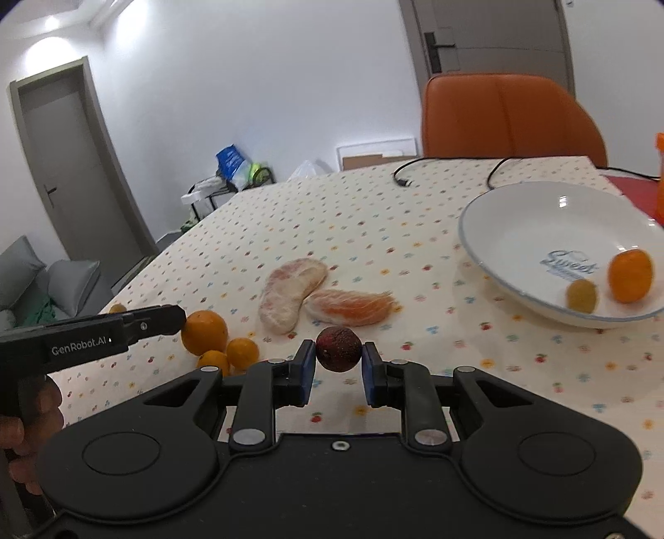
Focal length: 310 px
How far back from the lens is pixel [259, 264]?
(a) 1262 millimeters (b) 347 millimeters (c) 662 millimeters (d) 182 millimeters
b
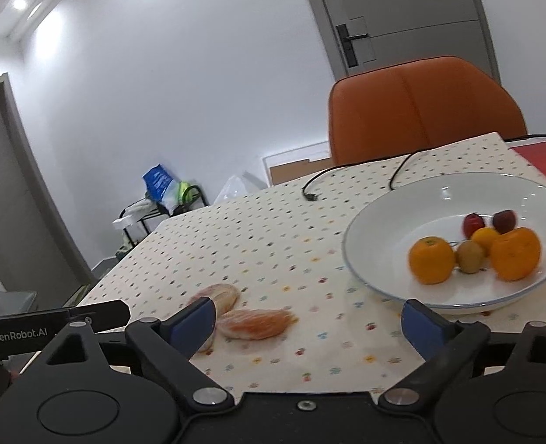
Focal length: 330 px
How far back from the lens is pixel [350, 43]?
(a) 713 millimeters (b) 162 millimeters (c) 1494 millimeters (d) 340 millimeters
c
